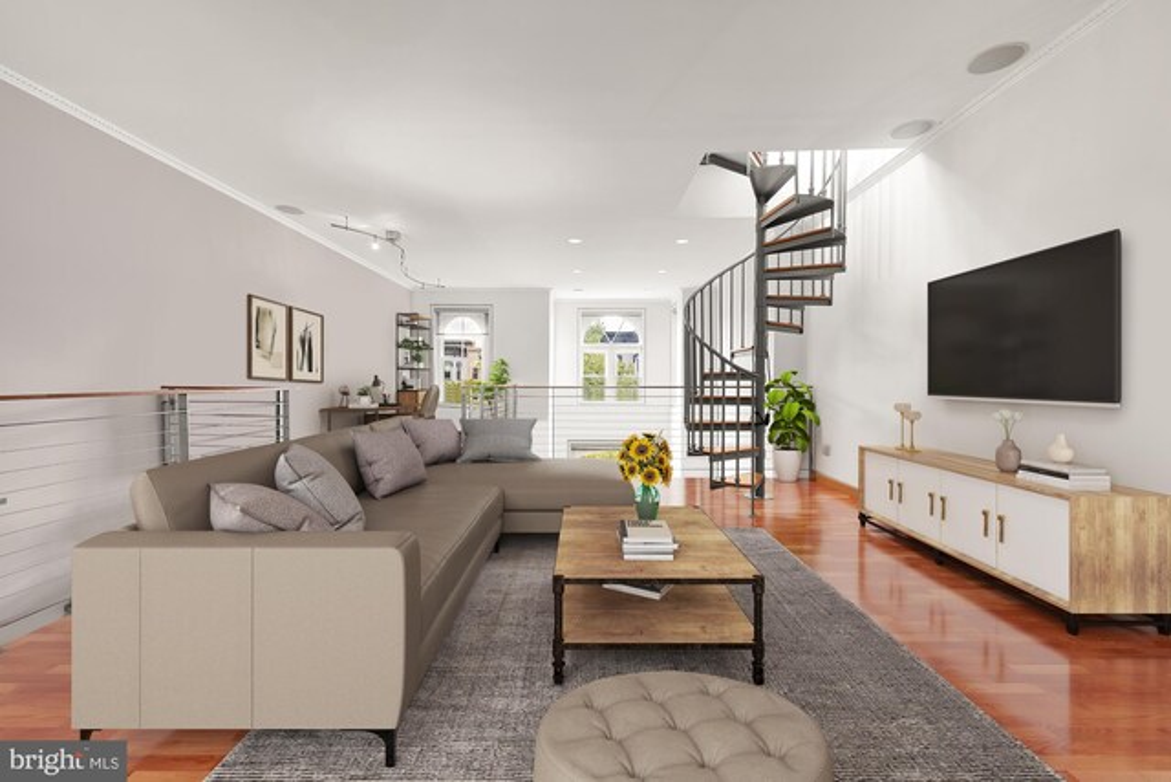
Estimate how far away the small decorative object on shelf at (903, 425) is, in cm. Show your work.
Edges: (902, 402), (908, 449)
True size ≈ 34.4 cm
Size in pixels = √((908 - 902)² + (449 - 402)²) = 47 px
Focal length ≈ 590 px
Distance = focal length × true size / size in pixels = 590 × 34.4 / 47 = 431.8 cm
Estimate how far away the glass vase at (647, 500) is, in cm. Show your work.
Edges: (647, 484), (647, 521)
True size ≈ 16.8 cm
Size in pixels = 521 - 484 = 37 px
Distance = focal length × true size / size in pixels = 590 × 16.8 / 37 = 267.9 cm
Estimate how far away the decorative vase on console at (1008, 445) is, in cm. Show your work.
Edges: (1008, 409), (1007, 473)
True size ≈ 34.1 cm
Size in pixels = √((1008 - 1007)² + (473 - 409)²) = 64 px
Distance = focal length × true size / size in pixels = 590 × 34.1 / 64 = 314.4 cm
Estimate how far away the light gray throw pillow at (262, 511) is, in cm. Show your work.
Edges: (210, 524), (330, 524)
True size ≈ 38.2 cm
Size in pixels = 330 - 210 = 120 px
Distance = focal length × true size / size in pixels = 590 × 38.2 / 120 = 187.8 cm
